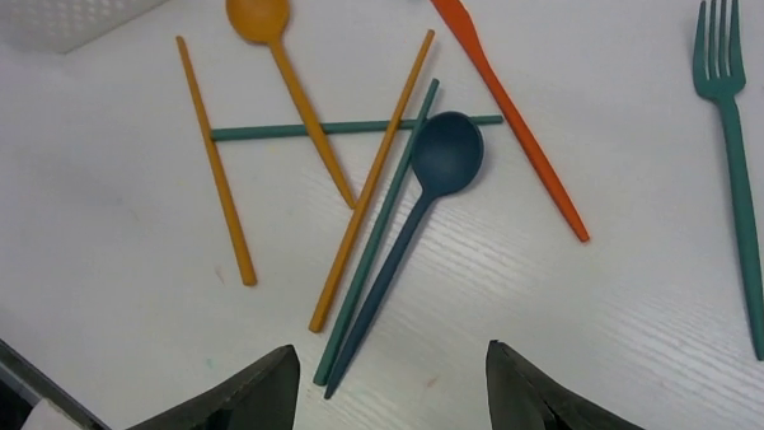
If the picture were rotated 90 degrees to the right, would the dark blue spoon at 418,211 sit above or below the teal fork at 734,160? above
On a round trip from its current spot to the orange spoon at 286,71 and back, does the gripper's outbound leg head left in the camera view? yes
If the orange spoon at 286,71 and the red knife at 512,118 were packed into a tray keeping their left-to-right order from the photo, which end would the red knife at 512,118 go in, right or left? right
Would turning the camera to the right make the red knife at 512,118 drift toward the edge of the frame? no
Splitting the picture with one vertical line so the dark blue spoon at 418,211 and the teal fork at 734,160 land on different sides, which side gets the teal fork at 734,160: right or left? right
